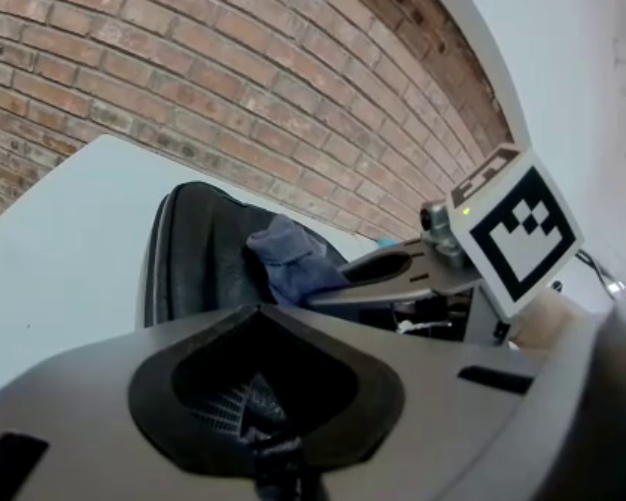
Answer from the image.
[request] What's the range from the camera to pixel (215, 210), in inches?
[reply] 8.3in.
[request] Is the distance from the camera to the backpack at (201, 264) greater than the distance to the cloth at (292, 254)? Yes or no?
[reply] no
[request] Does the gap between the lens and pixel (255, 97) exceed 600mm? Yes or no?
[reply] no
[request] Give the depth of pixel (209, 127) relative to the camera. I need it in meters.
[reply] About 0.406m from the camera.
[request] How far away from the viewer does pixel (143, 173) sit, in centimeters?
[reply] That's 33.1cm.
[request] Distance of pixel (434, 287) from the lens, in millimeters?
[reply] Close to 136mm.
